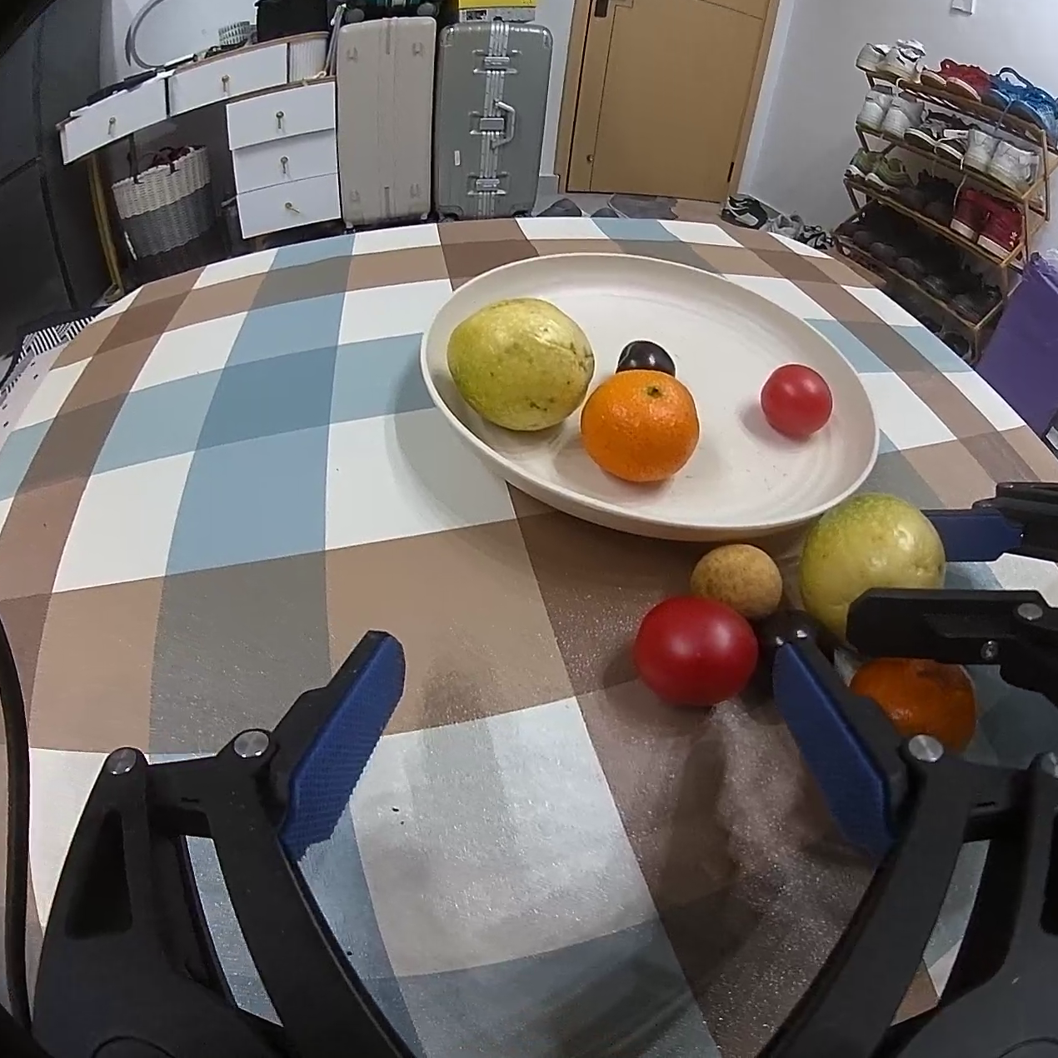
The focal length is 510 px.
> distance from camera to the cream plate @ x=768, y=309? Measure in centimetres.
26.0 centimetres
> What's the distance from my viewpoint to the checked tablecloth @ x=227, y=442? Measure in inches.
7.0 inches
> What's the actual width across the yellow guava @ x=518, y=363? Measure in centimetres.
4.8 centimetres
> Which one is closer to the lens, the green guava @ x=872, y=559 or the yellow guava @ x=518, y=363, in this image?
the green guava
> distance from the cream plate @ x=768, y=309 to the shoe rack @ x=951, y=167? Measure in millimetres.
1437 millimetres
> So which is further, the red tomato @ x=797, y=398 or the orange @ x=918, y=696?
the red tomato
